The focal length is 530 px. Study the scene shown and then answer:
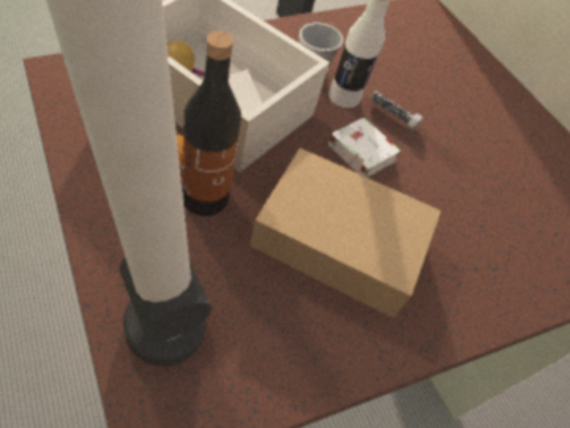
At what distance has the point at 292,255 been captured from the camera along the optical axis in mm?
761

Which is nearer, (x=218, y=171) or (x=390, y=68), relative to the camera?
(x=218, y=171)

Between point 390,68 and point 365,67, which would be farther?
point 390,68

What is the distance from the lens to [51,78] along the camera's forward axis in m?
0.918

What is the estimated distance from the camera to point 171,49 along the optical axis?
912 millimetres

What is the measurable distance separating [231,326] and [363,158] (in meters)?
0.365

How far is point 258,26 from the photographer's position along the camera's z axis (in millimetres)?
917

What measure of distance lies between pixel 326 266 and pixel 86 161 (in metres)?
0.418

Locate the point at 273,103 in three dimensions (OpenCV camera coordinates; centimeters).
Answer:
(-1.8, -16.9, 80.6)

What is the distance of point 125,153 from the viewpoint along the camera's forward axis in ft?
1.135

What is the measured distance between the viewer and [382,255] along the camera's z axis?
74.3 cm

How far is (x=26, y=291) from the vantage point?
161.1 cm

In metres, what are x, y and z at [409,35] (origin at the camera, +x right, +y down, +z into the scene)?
(0.264, -0.385, 1.169)

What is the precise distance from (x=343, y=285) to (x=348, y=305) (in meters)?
0.031

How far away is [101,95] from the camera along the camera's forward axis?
0.982ft

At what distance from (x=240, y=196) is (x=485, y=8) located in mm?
710
